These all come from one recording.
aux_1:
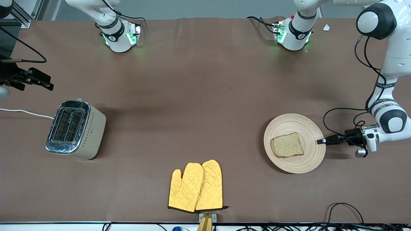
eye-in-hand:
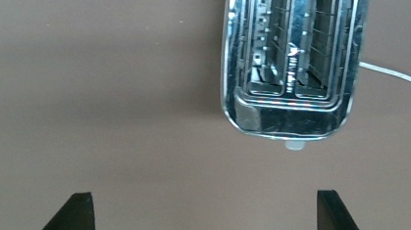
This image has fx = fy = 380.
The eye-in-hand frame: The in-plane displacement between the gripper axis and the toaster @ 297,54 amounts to 9 centimetres right and 4 centimetres up.
